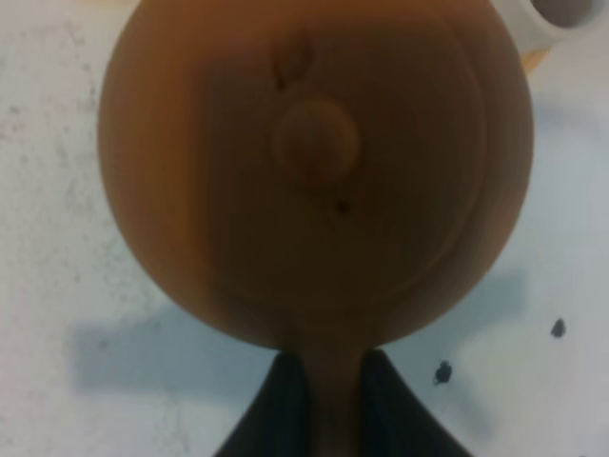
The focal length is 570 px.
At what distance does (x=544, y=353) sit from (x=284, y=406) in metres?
0.23

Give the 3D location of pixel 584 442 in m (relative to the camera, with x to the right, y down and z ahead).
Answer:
(0.146, 0.109, 0.299)

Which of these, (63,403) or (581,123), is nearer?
(63,403)

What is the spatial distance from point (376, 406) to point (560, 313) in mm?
224

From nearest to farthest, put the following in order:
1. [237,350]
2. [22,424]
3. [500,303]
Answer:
[22,424] < [237,350] < [500,303]

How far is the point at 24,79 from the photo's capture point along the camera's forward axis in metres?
0.18

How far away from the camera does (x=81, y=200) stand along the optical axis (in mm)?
192

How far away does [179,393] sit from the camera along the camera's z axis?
0.21m

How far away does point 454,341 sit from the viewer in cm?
25.9

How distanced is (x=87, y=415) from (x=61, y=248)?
0.06m

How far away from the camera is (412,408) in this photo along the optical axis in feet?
0.30

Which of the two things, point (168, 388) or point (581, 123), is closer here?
point (168, 388)

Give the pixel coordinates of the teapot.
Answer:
[314,162]

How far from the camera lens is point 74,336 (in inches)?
7.64

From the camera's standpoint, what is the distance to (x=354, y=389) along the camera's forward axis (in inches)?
4.23

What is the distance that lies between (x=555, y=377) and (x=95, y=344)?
0.22 metres

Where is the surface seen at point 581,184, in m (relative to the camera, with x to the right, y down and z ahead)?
(0.136, -0.024, 0.283)

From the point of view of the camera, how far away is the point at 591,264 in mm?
290
